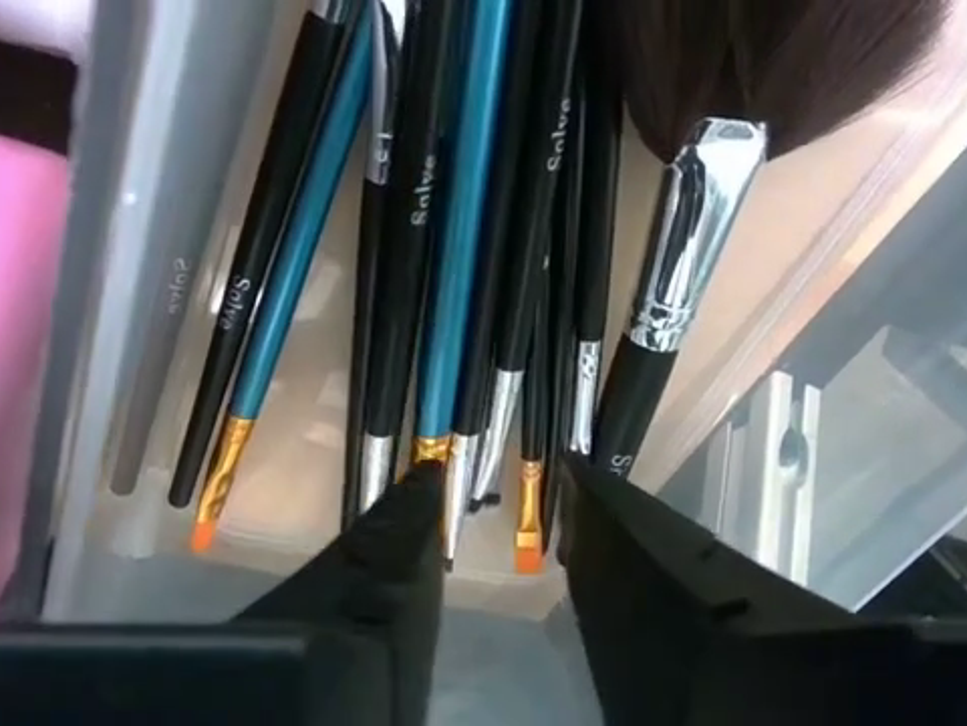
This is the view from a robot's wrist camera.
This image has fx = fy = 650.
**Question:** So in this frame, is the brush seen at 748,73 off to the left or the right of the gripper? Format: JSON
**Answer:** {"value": "right"}

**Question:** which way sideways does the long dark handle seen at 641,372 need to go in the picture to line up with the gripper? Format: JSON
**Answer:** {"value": "left"}

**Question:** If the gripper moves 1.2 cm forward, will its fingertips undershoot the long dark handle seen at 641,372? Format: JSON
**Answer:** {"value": true}

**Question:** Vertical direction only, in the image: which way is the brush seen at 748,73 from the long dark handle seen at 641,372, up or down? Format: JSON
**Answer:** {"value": "up"}

